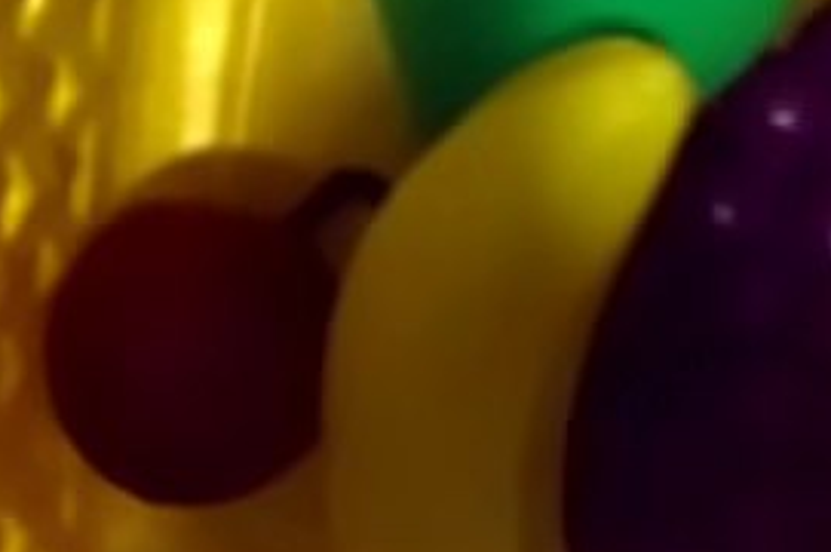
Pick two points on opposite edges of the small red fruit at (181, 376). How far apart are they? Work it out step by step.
Physical span ≈ 4.6 cm
Opposite edges: (147, 501), (229, 203)
Apparent span = sqrt((229 - 147)^2 + (501 - 203)^2) = 309 px
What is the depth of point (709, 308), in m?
0.17
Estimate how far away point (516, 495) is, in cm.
16.1
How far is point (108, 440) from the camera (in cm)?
16.4
